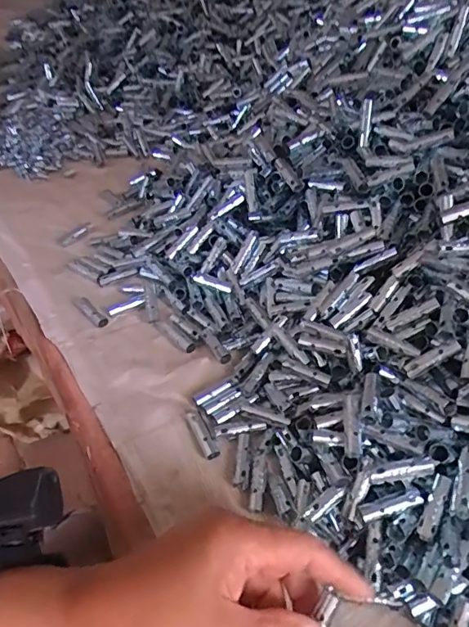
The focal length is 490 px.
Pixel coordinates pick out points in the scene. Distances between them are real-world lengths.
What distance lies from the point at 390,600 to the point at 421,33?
446 millimetres

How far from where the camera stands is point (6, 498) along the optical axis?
0.830 feet

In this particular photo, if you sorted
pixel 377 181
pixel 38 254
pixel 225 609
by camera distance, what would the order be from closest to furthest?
pixel 225 609 < pixel 377 181 < pixel 38 254

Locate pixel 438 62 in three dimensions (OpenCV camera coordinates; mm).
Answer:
(175, -216, 420)

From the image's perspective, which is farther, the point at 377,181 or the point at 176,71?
the point at 176,71

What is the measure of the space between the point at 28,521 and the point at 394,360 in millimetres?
251

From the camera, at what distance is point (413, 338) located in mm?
355

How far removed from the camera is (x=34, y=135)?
618mm

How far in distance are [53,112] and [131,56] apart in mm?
139

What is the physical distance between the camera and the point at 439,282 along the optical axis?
1.144 ft

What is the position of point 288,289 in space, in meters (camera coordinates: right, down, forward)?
(0.047, -0.021, 0.424)

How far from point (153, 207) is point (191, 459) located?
0.914 ft

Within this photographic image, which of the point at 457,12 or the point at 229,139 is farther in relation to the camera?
the point at 229,139

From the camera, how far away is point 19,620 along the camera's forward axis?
223 mm

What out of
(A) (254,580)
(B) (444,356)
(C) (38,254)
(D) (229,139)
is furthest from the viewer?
(D) (229,139)

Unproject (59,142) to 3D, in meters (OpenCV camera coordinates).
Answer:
(-0.225, -0.219, 0.628)

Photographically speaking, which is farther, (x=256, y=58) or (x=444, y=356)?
(x=256, y=58)

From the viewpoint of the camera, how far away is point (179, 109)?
673 millimetres

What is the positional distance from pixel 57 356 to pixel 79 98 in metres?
0.433

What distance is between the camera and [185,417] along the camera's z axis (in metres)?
0.374

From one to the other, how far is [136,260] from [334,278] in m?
0.194

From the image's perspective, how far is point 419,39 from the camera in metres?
0.432

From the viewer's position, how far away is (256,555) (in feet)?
0.777
